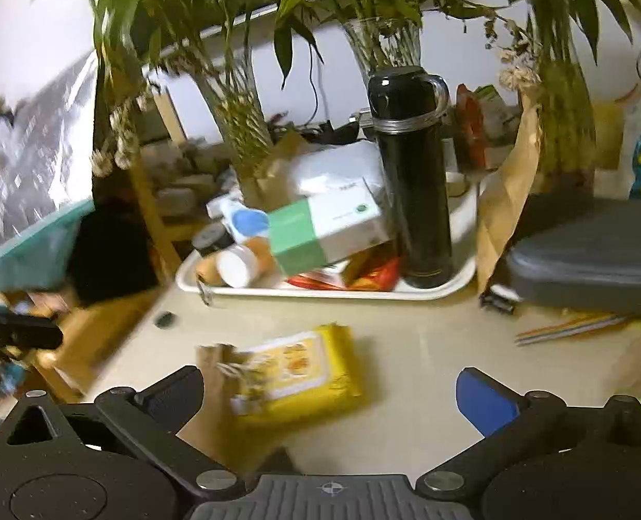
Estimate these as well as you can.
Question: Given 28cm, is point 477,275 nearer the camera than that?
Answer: no

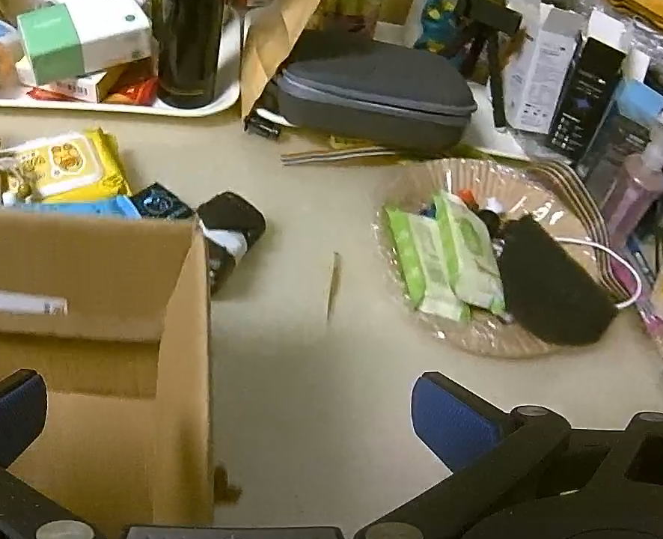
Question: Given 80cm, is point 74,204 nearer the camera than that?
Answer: yes

